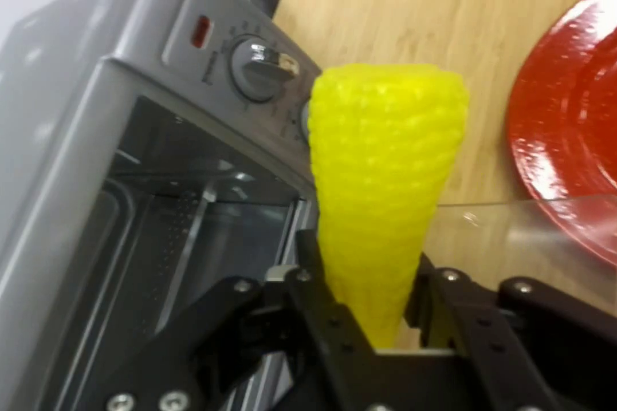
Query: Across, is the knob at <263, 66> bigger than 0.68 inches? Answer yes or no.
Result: yes
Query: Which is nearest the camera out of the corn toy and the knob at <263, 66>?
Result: corn toy
